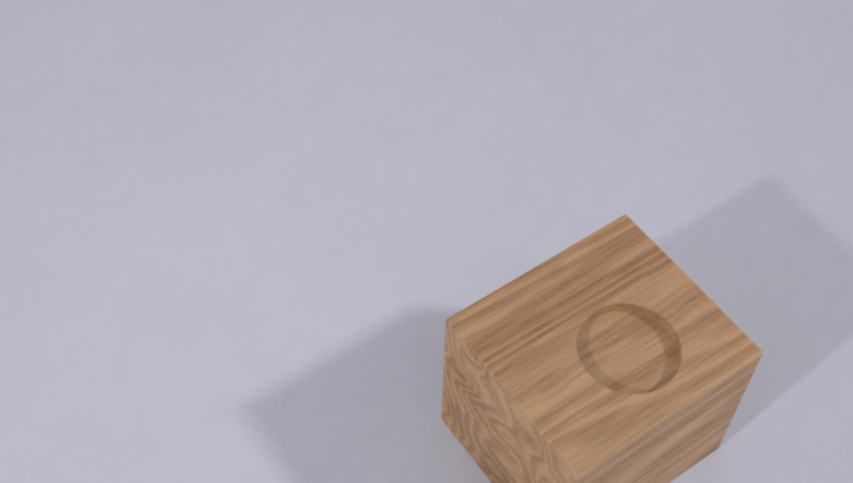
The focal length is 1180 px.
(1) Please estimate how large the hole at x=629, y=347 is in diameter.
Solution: roughly 2.8 centimetres
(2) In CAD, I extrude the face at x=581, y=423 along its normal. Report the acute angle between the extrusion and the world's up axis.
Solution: roughly 0°
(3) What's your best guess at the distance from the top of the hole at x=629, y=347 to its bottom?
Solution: roughly 0.4 centimetres
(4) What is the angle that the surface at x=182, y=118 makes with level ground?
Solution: roughly 0°
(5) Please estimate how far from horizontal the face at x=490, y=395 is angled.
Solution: roughly 90°
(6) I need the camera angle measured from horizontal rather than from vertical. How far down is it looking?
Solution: roughly 54°
